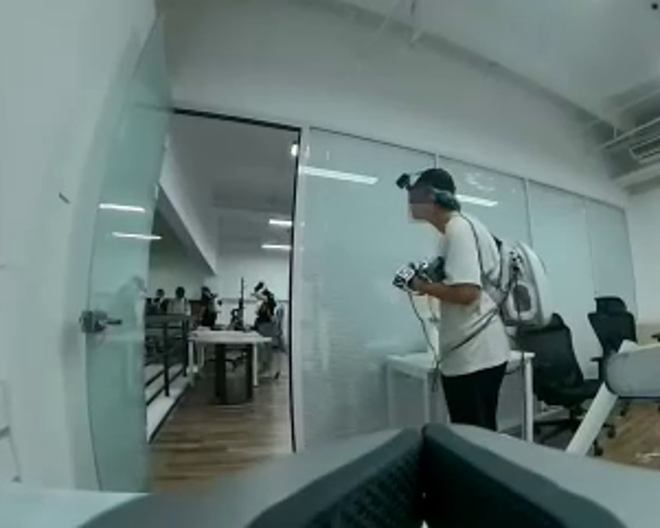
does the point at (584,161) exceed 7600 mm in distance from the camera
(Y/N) N.
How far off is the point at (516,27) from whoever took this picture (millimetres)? Roughly 2086 mm.
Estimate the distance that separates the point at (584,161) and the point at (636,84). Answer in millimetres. Roughly 1138 mm.
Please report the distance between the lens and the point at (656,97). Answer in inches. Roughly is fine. Roughly 91 in.
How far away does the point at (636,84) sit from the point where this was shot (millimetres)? Roughly 2241 mm.
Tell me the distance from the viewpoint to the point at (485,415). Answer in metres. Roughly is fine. Roughly 1.15 m.
